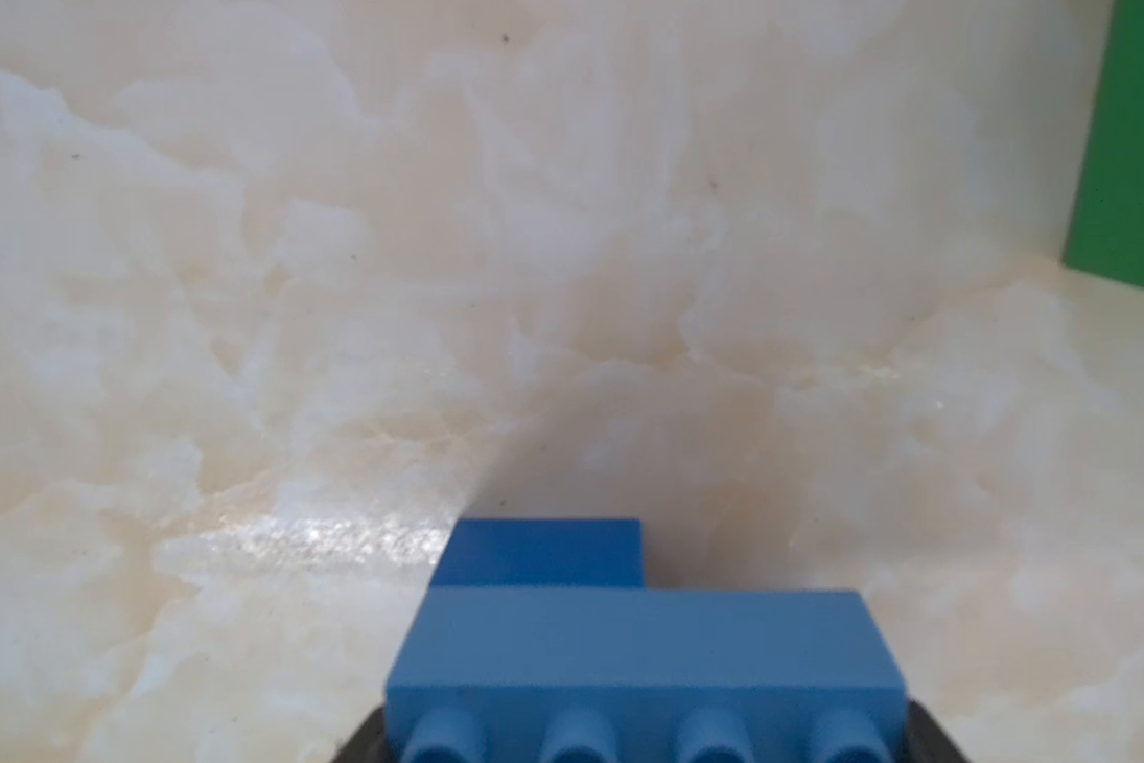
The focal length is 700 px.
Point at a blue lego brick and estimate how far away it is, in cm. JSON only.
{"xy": [502, 551], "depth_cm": 10.8}
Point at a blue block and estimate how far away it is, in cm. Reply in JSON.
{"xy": [648, 752], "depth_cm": 8.1}
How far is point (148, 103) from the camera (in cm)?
9.7
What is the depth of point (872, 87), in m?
0.101
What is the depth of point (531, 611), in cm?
8.9
